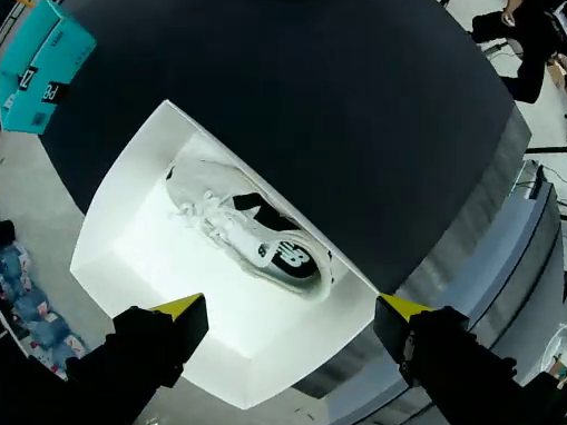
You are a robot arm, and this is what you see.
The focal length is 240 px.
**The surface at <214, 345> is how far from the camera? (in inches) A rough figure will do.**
16

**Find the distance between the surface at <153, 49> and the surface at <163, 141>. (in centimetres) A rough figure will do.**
25

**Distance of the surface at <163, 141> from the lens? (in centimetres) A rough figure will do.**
29

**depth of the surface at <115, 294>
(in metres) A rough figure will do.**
0.30

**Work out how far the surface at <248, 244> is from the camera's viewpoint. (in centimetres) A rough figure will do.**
31

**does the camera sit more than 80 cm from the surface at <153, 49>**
no

